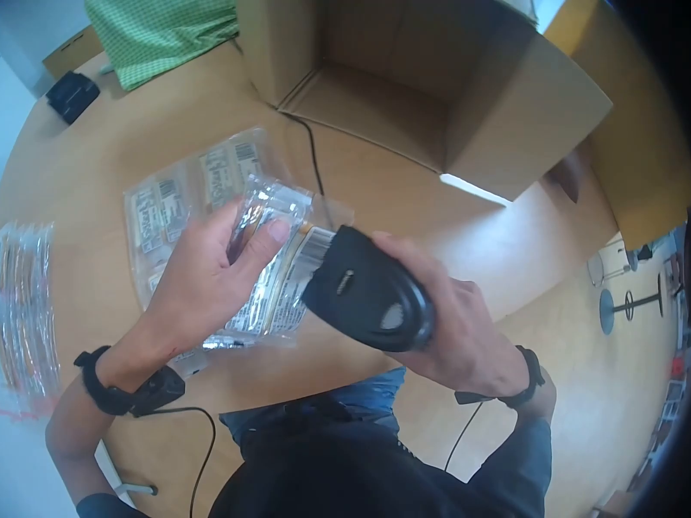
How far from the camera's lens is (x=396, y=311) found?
0.524 feet

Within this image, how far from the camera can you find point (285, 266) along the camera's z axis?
21.7 centimetres

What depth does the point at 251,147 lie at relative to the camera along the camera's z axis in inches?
13.35

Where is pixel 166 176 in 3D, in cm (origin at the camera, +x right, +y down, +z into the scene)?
(-25.5, -12.6, 31.0)

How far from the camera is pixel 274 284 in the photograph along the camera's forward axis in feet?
0.713

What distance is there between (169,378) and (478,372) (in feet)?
0.873

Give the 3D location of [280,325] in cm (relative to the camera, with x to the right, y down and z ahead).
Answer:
(-5.8, 6.0, 23.0)

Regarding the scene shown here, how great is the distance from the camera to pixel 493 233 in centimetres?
37.3

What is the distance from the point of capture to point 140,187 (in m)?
0.298

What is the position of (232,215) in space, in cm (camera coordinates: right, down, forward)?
(-7.7, -3.1, 17.0)

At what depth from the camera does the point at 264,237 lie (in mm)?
182

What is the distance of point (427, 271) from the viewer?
0.158 meters

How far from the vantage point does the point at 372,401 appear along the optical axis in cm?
48.0
